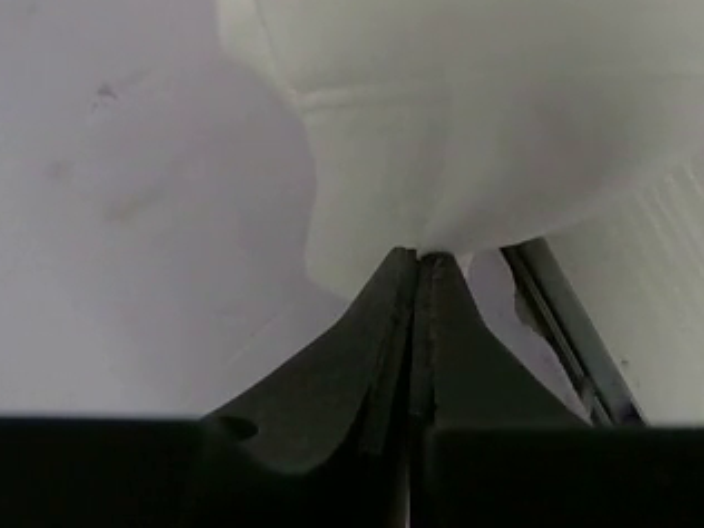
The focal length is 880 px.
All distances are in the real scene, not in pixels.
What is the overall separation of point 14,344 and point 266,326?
8.3 centimetres

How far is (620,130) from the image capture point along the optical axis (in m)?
0.161

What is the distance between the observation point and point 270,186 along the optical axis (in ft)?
0.659

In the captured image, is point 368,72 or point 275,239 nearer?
point 368,72

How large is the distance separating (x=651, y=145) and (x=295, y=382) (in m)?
0.100

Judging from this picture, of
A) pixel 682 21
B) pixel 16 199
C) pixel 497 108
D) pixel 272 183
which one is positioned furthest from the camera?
pixel 16 199

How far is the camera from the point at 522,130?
0.169 m

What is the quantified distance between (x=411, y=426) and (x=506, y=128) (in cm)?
10.1

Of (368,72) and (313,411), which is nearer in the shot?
(313,411)

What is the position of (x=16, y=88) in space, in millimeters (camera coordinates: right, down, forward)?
(-82, -44, 223)

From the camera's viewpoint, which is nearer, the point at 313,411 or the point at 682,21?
the point at 313,411

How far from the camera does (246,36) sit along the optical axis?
0.615ft

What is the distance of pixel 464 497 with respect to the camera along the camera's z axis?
0.033m

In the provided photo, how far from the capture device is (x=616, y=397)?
18.5 cm

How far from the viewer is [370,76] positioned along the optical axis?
17.7 centimetres

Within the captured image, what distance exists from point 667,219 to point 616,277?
0.017 metres

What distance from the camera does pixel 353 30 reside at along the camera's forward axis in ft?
0.574

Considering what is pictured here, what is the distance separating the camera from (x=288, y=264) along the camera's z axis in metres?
0.206

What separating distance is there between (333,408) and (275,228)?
125 millimetres

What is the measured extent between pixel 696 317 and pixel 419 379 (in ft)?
0.331

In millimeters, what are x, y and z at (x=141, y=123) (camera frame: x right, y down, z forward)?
(-49, -33, 210)

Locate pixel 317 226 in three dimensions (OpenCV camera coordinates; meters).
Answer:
(-0.007, -0.009, 0.198)

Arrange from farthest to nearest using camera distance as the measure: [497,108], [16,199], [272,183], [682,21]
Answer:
[16,199] → [272,183] → [497,108] → [682,21]
